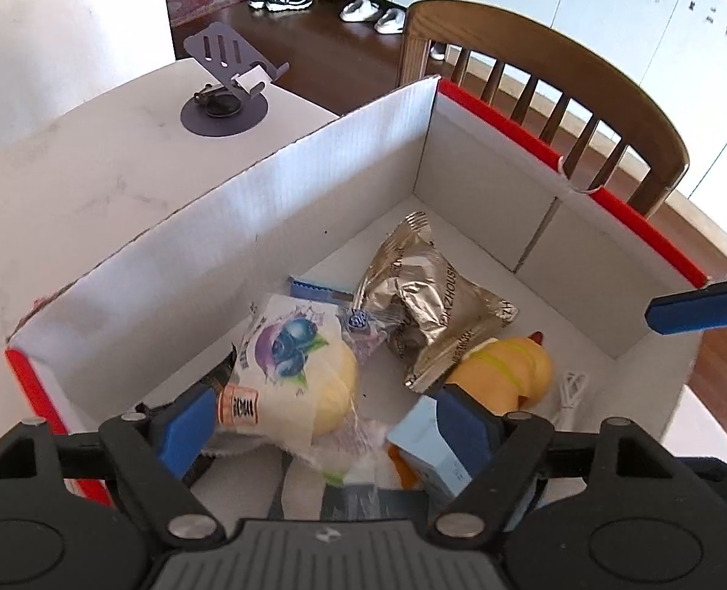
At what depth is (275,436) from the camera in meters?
0.184

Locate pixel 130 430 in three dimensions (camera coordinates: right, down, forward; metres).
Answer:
(-0.048, 0.029, 0.083)

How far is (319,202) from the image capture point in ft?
0.821

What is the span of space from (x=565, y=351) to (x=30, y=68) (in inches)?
45.17

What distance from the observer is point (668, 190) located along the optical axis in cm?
47.3

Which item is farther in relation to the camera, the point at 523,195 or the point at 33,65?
the point at 33,65

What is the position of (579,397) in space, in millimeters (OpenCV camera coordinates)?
(137, 65, 261)

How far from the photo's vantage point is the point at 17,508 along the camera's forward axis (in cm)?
5.2

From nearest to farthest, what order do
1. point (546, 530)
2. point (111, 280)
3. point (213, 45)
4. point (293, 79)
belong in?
point (546, 530) < point (111, 280) < point (213, 45) < point (293, 79)

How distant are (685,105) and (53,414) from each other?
1.870 metres

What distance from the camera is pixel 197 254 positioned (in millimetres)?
199

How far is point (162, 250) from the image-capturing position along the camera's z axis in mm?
179

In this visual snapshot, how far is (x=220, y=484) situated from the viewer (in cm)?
21.5

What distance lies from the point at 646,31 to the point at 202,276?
1710 millimetres

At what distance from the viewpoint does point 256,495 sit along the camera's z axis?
215 mm

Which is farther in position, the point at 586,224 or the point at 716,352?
the point at 716,352

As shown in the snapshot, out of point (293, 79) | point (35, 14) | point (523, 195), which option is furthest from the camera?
point (293, 79)

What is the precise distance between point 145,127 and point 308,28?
193.1 cm

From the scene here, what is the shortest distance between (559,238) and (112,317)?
246 mm

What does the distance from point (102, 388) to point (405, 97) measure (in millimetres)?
226

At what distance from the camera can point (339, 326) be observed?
206 millimetres

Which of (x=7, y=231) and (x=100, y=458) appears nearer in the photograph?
(x=100, y=458)

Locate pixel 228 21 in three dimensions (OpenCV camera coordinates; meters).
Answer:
(-0.657, -1.387, 1.940)
